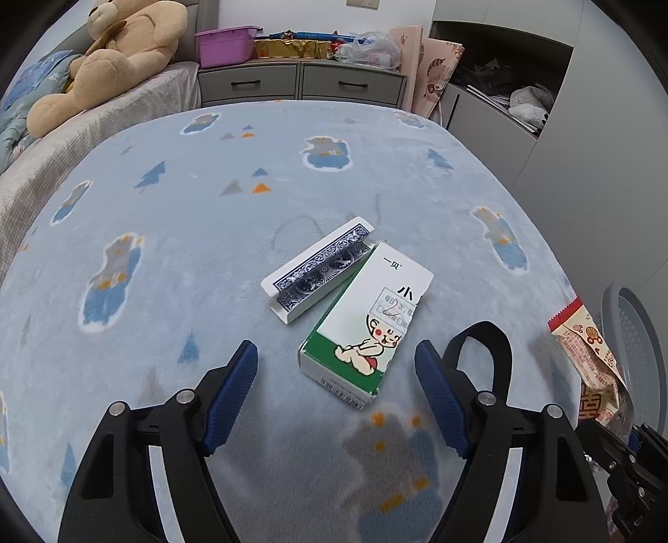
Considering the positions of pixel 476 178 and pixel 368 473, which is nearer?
pixel 368 473

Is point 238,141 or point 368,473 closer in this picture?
point 368,473

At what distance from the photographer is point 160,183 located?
20.3 centimetres

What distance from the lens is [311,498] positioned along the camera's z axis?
0.09 m

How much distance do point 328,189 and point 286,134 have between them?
134mm

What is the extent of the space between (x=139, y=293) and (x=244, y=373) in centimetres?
10.4

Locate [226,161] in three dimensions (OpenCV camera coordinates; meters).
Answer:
(-0.115, -0.131, 0.232)

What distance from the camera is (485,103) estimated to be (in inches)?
26.33

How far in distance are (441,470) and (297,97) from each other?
4.118ft

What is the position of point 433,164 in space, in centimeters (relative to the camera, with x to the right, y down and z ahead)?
(12.3, -15.1, 27.9)

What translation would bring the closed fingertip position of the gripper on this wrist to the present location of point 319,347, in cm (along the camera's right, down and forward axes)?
(-0.6, -0.9, -2.7)

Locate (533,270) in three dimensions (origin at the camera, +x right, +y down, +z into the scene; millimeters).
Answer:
(192, -15, 195)

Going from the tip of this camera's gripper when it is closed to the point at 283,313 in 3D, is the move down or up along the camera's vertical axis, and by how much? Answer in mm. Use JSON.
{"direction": "up", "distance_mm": 19}

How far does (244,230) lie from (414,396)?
15.6 cm

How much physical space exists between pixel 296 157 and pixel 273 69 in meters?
0.98

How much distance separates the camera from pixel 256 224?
18.1cm

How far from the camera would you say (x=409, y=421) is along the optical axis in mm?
116

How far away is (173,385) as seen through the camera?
0.11m

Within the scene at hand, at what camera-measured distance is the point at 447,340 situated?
14.5cm

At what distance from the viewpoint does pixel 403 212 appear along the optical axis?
8.23 inches

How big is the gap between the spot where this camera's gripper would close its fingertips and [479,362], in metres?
0.09

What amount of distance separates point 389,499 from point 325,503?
1.23 inches

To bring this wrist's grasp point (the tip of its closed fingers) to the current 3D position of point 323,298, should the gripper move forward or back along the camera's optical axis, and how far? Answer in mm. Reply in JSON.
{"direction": "forward", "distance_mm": 21}

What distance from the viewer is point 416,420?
116 millimetres

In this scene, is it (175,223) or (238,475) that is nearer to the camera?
(238,475)

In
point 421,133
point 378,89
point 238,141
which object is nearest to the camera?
point 238,141

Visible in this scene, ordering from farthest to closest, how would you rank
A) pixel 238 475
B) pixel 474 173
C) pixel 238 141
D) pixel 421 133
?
1. pixel 421 133
2. pixel 474 173
3. pixel 238 141
4. pixel 238 475
